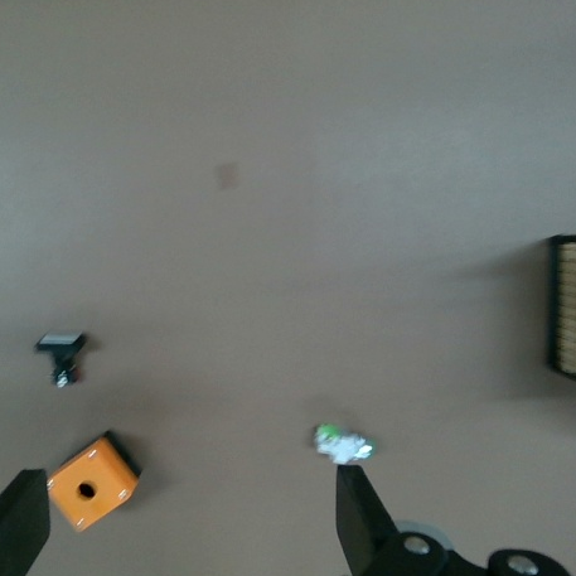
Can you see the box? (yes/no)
yes
